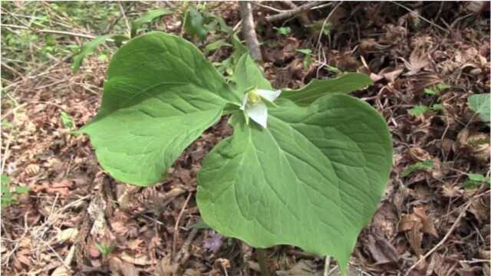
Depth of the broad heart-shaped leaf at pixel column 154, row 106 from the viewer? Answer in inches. In camera coordinates, the broad heart-shaped leaf at pixel column 154, row 106 has a depth of 28 in.
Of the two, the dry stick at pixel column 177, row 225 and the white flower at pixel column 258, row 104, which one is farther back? Between the dry stick at pixel column 177, row 225 and the white flower at pixel column 258, row 104, the greater distance from the camera belongs to the dry stick.
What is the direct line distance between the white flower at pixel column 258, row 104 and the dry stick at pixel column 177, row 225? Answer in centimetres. The white flower at pixel column 258, row 104 and the dry stick at pixel column 177, row 225 sit about 23 cm from each other.
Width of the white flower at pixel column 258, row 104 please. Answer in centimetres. In reality, the white flower at pixel column 258, row 104 is 3 cm wide.
